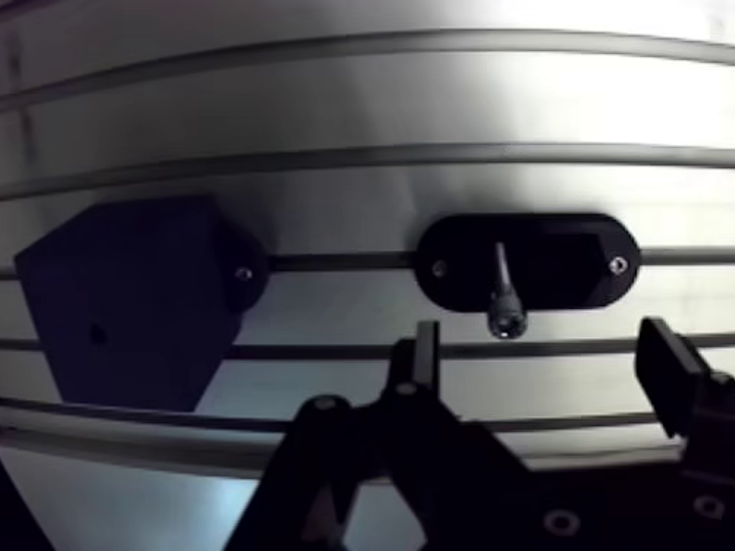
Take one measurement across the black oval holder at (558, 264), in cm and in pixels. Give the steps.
True size ~ 10.5 cm
Edge pixels: (412, 263), (640, 260)
Size in pixels = sqrt((640 - 412)**2 + (263 - 260)**2) = 228 px
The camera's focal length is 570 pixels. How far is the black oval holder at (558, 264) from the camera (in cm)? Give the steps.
Depth = focal length * true size / size in pixels = 570 * 10.5 / 228 = 26.2 cm
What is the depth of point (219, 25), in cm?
21.6
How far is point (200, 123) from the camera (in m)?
0.235
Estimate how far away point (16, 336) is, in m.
0.286
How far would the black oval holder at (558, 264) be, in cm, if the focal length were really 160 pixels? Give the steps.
Depth = focal length * true size / size in pixels = 160 * 10.5 / 228 = 7.4 cm
